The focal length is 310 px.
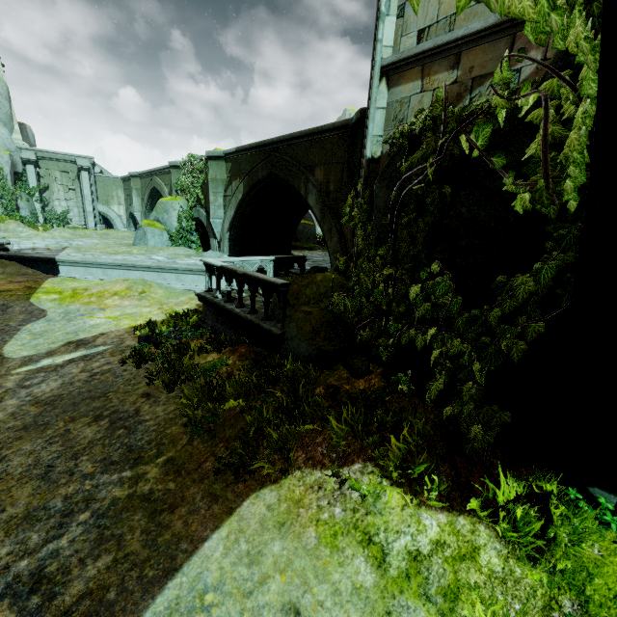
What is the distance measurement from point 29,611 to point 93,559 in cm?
49

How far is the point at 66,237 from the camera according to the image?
70.4 ft

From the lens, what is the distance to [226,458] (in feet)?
12.7

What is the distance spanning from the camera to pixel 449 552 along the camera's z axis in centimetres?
292

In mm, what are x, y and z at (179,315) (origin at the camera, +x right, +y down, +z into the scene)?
(-3748, 211, 8984)

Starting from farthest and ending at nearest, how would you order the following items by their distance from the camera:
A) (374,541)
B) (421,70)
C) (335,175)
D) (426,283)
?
(335,175) → (421,70) → (426,283) → (374,541)

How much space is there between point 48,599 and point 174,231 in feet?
56.6

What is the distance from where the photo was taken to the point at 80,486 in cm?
375

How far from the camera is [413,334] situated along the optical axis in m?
4.07

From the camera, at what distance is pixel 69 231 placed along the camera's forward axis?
22547 millimetres

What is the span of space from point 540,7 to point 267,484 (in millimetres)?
4621

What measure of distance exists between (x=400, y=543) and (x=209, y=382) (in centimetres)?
366

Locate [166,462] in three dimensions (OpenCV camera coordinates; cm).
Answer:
(-185, 200, 401)

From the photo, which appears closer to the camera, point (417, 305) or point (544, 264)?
point (544, 264)

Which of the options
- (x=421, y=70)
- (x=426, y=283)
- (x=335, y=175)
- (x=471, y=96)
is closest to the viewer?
(x=426, y=283)

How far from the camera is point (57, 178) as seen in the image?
25578 millimetres

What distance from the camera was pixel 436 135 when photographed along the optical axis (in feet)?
13.0

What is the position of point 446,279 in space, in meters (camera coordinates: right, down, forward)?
(1.68, -0.36, 3.75)

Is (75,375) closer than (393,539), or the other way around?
(393,539)

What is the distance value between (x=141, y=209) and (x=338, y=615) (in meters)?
29.0

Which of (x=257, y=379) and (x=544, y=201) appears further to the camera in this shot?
(x=257, y=379)

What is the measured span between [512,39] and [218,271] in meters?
6.91

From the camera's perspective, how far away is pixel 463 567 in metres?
2.84
